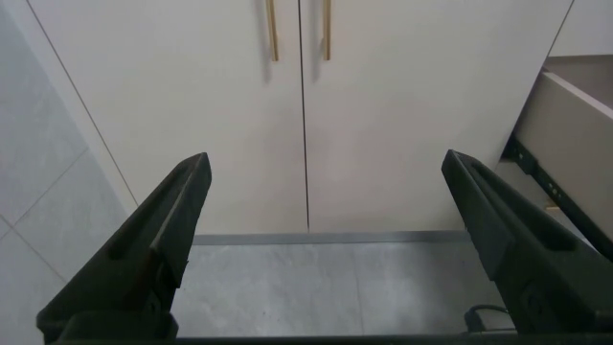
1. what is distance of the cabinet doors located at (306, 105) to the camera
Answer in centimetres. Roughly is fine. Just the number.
57
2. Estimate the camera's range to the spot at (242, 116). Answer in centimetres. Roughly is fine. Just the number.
58
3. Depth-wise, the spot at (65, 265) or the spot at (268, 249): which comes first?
spot at (65, 265)
